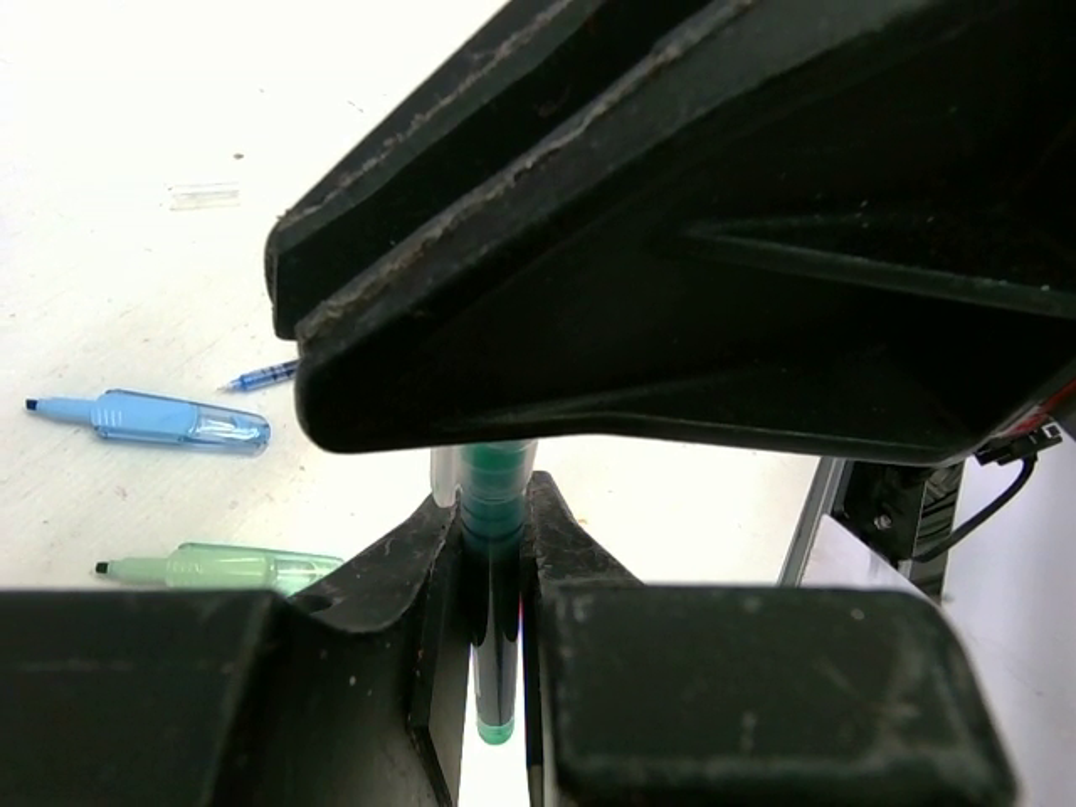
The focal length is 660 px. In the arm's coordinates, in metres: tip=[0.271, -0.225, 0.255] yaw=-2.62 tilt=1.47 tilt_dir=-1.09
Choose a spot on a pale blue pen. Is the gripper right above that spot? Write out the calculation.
Pale blue pen: at (125, 416)
Spot straight below the gripper: (358, 678)
Error right in the picture ≈ -0.139 m
Error up in the picture ≈ 0.113 m
Picture right, in the arm's axes = (cos(yaw), sin(yaw)) = (cos(-2.62), sin(-2.62)) = (-0.867, -0.498)
Picture up, in the arm's axes = (-sin(yaw), cos(yaw)) = (0.498, -0.867)
Move = error right * picture right + error up * picture up = -0.139 * (-0.867, -0.498) + 0.113 * (0.498, -0.867) = (0.177, -0.029) m
Goal = tip + move = (0.271, -0.225) + (0.177, -0.029) = (0.448, -0.254) m
Length of the move = sqrt(0.177^2 + (-0.029)^2) = 0.179 m
Lined up (within 0.02 m)? 0.179 >= 0.02, so no
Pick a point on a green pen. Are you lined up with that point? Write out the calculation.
Green pen: at (195, 564)
Spot straight below the gripper: (358, 678)
Error right in the picture ≈ -0.087 m
Error up in the picture ≈ 0.042 m
Picture right, in the arm's axes = (cos(yaw), sin(yaw)) = (cos(-2.62), sin(-2.62)) = (-0.867, -0.498)
Picture up, in the arm's axes = (-sin(yaw), cos(yaw)) = (0.498, -0.867)
Move = error right * picture right + error up * picture up = -0.087 * (-0.867, -0.498) + 0.042 * (0.498, -0.867) = (0.096, 0.007) m
Goal = tip + move = (0.271, -0.225) + (0.096, 0.007) = (0.367, -0.218) m
Length of the move = sqrt(0.096^2 + 0.007^2) = 0.096 m
Lined up (within 0.02 m)? 0.096 >= 0.02, so no
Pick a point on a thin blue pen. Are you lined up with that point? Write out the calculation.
Thin blue pen: at (278, 374)
Spot straight below the gripper: (358, 678)
Error right in the picture ≈ -0.073 m
Error up in the picture ≈ 0.163 m
Picture right, in the arm's axes = (cos(yaw), sin(yaw)) = (cos(-2.62), sin(-2.62)) = (-0.867, -0.498)
Picture up, in the arm's axes = (-sin(yaw), cos(yaw)) = (0.498, -0.867)
Move = error right * picture right + error up * picture up = -0.073 * (-0.867, -0.498) + 0.163 * (0.498, -0.867) = (0.144, -0.105) m
Goal = tip + move = (0.271, -0.225) + (0.144, -0.105) = (0.415, -0.330) m
Length of the move = sqrt(0.144^2 + (-0.105)^2) = 0.178 m
Lined up (within 0.02 m)? 0.178 >= 0.02, so no
